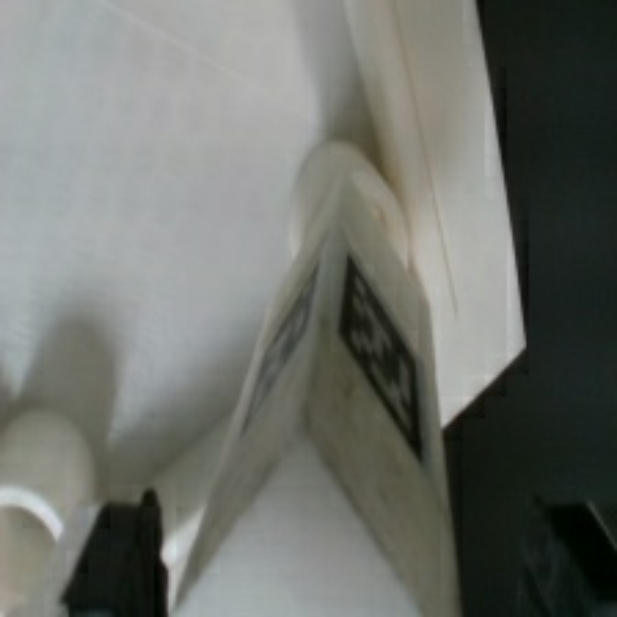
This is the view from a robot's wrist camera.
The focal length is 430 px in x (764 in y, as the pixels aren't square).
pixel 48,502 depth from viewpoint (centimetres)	13.2
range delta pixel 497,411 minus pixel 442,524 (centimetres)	11.2
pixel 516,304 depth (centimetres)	14.3
